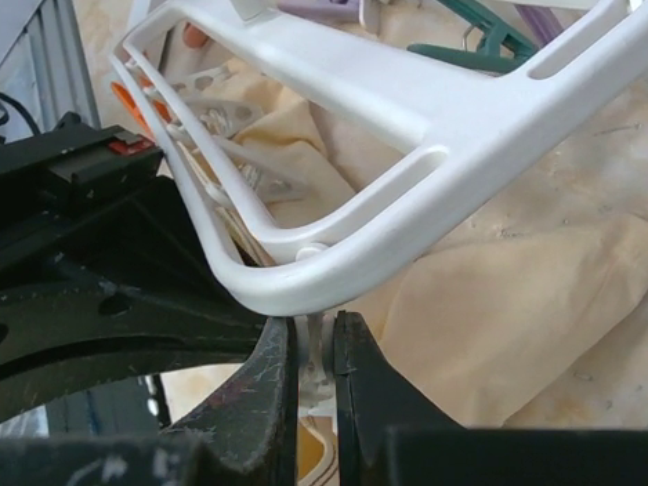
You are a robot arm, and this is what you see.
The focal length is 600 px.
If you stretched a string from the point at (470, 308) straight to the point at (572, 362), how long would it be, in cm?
approximately 4.1 centimeters
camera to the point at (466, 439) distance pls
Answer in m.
approximately 0.034 meters
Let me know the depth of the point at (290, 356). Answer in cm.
approximately 11.0 centimeters
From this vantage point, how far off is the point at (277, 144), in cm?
approximately 30.2 centimeters
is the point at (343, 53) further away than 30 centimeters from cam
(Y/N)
N
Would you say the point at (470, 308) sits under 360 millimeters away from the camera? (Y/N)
Y
